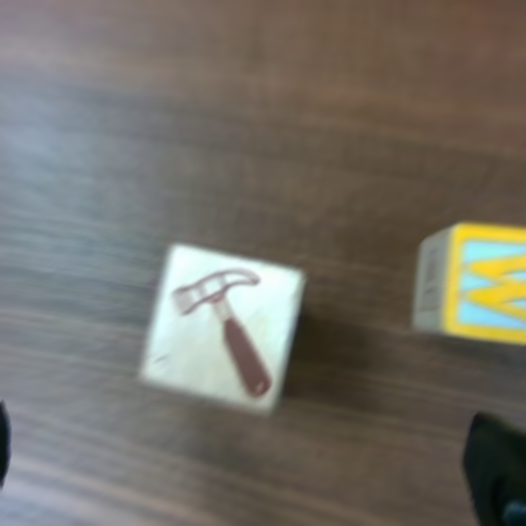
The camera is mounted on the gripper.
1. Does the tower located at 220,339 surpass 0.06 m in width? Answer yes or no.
No
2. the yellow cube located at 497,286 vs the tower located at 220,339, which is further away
yellow cube
